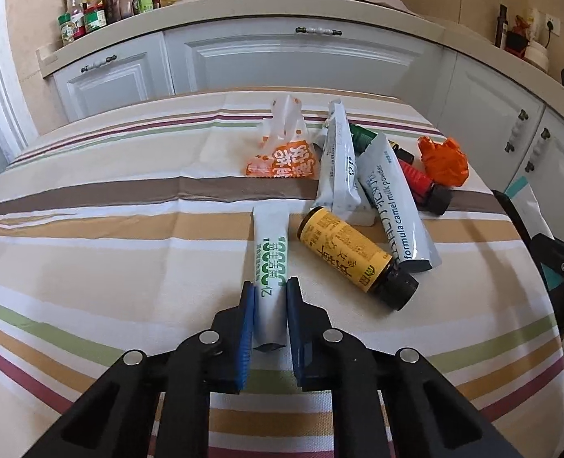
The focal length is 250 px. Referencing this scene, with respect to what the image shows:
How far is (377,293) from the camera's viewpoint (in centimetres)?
11.7

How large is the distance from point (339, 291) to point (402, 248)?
0.136 ft

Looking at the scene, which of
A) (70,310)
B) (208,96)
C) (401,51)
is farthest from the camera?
(401,51)

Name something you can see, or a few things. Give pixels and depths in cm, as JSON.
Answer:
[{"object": "orange-and-white plastic bag", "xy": [282, 156], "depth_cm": 18.9}, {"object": "striped tablecloth", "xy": [102, 238], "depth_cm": 14.6}]

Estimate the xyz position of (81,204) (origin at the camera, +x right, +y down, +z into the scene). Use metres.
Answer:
(-0.178, -0.022, 0.170)

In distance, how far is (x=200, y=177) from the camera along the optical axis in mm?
190

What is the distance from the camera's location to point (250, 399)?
92 millimetres

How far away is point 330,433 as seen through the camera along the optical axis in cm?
8.1

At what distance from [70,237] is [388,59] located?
796 millimetres

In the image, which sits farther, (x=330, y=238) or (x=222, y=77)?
(x=222, y=77)

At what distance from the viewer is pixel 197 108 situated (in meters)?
0.29

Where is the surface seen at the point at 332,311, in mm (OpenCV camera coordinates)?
(26, 42, 121)

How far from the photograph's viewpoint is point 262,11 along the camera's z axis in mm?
424

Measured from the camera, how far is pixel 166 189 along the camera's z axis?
0.592 ft

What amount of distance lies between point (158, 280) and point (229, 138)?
0.16 m

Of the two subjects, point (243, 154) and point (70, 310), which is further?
point (243, 154)

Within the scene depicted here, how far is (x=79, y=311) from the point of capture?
10.9 cm

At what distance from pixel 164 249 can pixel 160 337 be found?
0.187 feet
